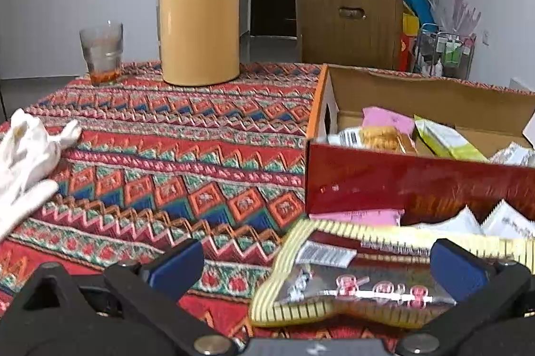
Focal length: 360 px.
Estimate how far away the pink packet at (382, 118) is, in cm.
44.5
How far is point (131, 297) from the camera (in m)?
0.073
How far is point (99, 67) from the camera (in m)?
0.531
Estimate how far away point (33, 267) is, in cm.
19.6
